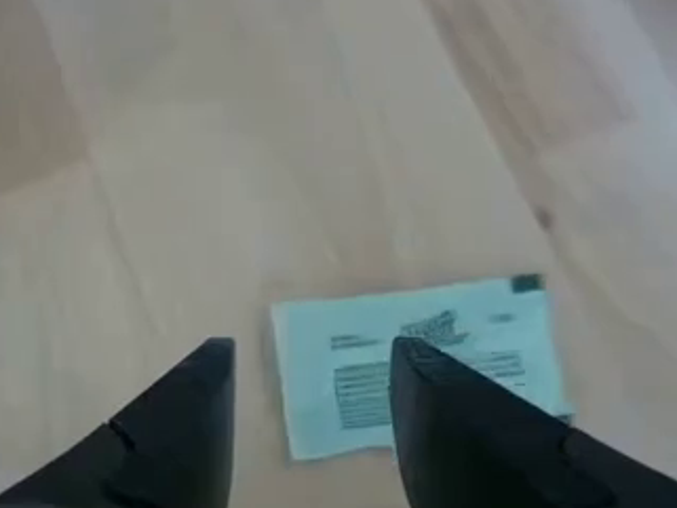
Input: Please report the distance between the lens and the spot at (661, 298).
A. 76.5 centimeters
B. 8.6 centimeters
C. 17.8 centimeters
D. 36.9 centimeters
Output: C. 17.8 centimeters
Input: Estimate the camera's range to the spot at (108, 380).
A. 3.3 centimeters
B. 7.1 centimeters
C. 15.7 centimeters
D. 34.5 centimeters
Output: C. 15.7 centimeters
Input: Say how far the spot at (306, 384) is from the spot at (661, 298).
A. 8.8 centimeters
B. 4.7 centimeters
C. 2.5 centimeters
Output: A. 8.8 centimeters
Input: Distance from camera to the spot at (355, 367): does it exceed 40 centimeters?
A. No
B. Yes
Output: A. No
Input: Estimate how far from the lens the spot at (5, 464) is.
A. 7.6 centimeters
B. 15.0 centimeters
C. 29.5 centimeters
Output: B. 15.0 centimeters
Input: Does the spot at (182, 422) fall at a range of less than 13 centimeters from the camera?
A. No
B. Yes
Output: B. Yes
